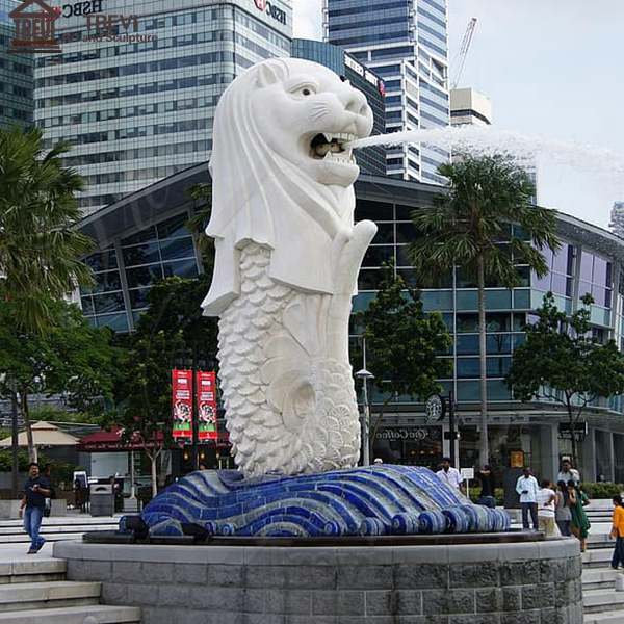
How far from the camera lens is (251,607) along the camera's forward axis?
13.0 m

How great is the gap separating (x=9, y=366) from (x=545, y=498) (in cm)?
1640

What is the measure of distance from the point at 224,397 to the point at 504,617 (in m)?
5.60

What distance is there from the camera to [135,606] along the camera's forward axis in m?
14.0

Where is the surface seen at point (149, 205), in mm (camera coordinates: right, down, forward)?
(-6854, -4489, 52594)

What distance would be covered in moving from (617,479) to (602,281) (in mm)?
11783

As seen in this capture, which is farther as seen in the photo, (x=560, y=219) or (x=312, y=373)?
(x=560, y=219)

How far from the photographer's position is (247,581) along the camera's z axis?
1312 cm

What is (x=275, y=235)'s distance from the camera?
55.3 feet

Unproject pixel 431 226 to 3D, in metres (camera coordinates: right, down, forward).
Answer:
(4.02, -2.90, 42.16)

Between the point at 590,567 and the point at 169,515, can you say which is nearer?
the point at 169,515

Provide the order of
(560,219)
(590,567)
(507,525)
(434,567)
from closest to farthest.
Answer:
(434,567), (507,525), (590,567), (560,219)

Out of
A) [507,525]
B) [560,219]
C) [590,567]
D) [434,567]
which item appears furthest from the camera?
[560,219]

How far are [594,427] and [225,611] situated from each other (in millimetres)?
47454

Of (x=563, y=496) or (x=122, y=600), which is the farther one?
(x=563, y=496)

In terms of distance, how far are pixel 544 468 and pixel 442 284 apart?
367 inches

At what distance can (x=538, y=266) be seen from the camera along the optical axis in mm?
40812

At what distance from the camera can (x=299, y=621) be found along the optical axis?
12742mm

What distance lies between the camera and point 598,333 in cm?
5597

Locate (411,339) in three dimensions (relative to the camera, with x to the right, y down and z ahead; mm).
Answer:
(3191, 885, 40125)

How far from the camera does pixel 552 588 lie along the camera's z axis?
13461 mm

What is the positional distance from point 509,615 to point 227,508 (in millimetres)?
3812

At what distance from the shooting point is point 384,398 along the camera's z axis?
5116cm
